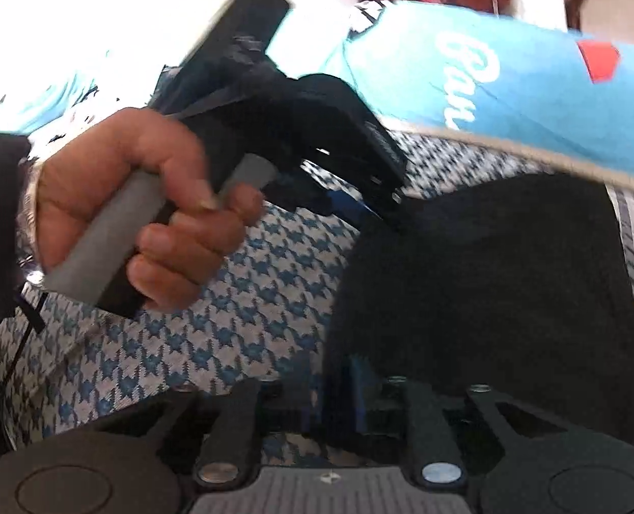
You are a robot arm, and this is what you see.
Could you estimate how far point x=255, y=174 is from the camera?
7.2 inches.
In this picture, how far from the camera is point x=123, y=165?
5.4 inches.
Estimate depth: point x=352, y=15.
18.3 inches.
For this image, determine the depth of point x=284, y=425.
3.3 inches.
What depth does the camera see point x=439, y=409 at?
3.0 inches.
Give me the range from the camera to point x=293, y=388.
3.7 inches.
